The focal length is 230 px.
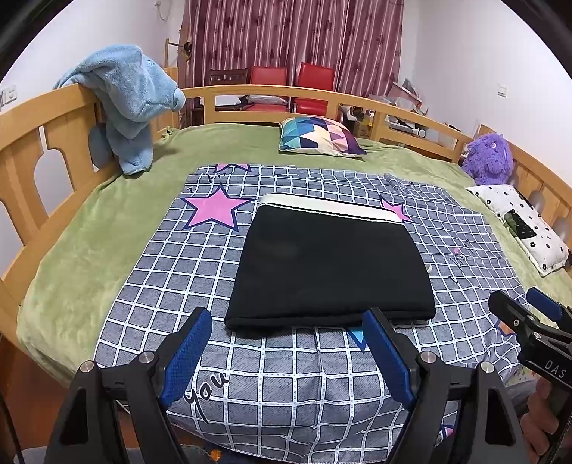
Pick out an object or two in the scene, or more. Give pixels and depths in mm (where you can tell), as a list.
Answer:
- blue plush towel [130, 102]: 497 mm
- black pants [328, 266]: 359 mm
- green cover [85, 243]
- checked blanket [253, 393]: 230 mm

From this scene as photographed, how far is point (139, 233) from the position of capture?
44.4 cm

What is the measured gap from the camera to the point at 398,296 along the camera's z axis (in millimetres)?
316

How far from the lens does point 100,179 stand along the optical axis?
0.593 metres

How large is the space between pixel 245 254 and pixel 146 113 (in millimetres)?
618

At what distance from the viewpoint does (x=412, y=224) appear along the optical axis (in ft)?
1.872

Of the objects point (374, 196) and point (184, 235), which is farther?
point (374, 196)

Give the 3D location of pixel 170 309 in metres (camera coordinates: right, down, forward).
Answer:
(-0.177, 0.116, 0.307)

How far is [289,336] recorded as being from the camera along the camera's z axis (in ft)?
0.981

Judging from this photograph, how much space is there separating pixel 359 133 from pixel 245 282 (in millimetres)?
1975

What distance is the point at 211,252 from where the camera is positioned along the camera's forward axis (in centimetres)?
41.8

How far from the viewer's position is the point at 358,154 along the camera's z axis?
2.980 ft

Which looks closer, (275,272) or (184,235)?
(275,272)

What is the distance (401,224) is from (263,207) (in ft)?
0.968

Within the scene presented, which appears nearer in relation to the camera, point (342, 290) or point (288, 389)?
point (288, 389)

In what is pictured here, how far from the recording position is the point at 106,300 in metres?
0.293

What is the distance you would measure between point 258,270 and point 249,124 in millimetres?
1050

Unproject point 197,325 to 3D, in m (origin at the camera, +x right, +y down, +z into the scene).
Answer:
(-0.040, 0.042, 0.092)
